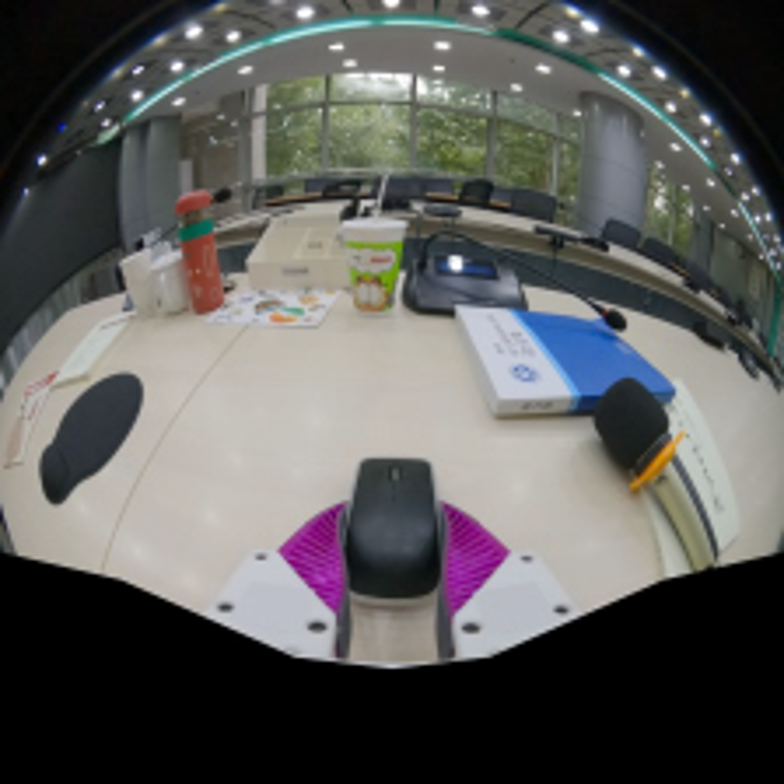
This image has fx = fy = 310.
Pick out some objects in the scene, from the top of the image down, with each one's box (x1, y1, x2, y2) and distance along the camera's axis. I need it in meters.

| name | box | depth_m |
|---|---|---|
| red bottle | [175, 189, 224, 315] | 0.357 |
| beige box | [248, 210, 350, 290] | 0.517 |
| green and white cup | [340, 217, 406, 315] | 0.366 |
| black microphone | [536, 224, 609, 252] | 1.294 |
| black microphone | [420, 231, 626, 332] | 0.382 |
| colorful sticker sheet | [206, 287, 340, 326] | 0.465 |
| blue and white book | [455, 304, 676, 416] | 0.311 |

